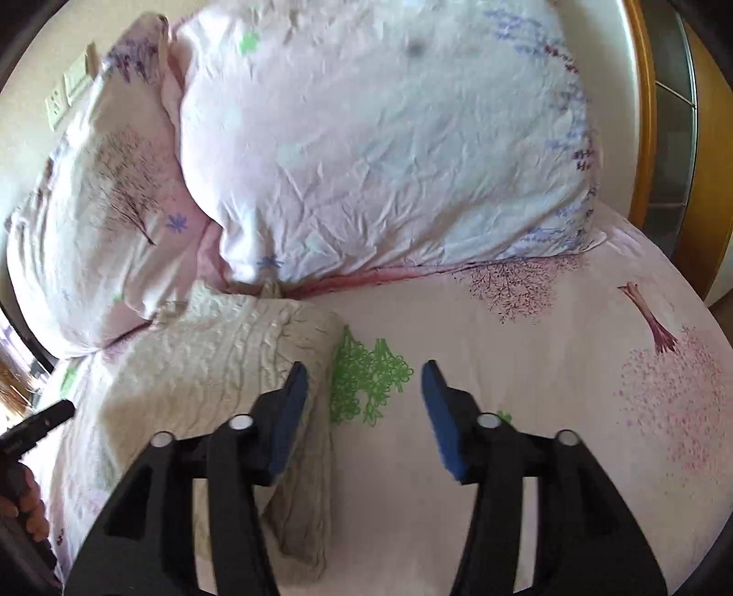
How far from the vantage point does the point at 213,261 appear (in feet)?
0.94

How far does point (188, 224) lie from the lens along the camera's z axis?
269 millimetres

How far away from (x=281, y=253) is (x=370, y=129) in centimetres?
13.2

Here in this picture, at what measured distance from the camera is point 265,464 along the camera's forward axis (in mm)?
65

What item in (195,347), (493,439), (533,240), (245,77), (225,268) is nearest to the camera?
(493,439)

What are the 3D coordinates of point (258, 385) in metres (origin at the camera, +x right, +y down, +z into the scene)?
(-0.070, 0.055, 0.170)

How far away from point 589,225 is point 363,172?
290 millimetres

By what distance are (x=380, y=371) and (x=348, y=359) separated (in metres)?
0.03

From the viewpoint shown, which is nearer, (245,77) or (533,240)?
(245,77)

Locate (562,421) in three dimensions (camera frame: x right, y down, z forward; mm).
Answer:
(142, 86, 153)

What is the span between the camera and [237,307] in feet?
0.77

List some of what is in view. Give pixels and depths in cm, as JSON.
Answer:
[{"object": "sheet", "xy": [573, 367], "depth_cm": 18.0}]

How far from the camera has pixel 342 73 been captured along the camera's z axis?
14.8 cm

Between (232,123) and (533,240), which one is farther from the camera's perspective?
(533,240)

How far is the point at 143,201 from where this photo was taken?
0.738ft

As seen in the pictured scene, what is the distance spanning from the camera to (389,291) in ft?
0.94

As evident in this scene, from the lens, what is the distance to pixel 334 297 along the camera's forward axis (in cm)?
28.7

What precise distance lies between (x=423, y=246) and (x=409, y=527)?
230 millimetres
